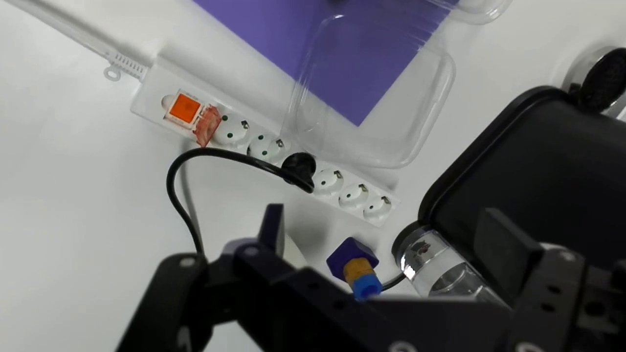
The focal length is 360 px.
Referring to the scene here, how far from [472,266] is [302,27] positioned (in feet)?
1.19

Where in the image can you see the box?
(481, 12)

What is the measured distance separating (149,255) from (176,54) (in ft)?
0.79

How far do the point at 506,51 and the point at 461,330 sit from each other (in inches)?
18.49

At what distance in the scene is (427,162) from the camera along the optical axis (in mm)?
505

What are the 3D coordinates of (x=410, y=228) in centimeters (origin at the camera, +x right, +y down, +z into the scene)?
(14.6, 7.7, 55.2)

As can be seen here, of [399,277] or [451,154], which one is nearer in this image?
[451,154]

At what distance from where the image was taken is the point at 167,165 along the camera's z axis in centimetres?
38.3

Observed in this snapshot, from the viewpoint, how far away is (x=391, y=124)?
0.45 metres

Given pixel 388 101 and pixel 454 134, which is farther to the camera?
pixel 454 134

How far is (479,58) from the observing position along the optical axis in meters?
0.45

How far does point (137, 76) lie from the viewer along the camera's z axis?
31.1 cm

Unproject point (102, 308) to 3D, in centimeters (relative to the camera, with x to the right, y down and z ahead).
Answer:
(-26.3, 16.2, 44.4)

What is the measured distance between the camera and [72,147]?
1.132 ft

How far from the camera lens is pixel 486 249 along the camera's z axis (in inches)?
5.94

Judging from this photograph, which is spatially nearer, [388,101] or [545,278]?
[545,278]

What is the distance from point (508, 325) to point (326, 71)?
34.8cm

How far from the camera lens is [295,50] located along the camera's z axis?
369 millimetres
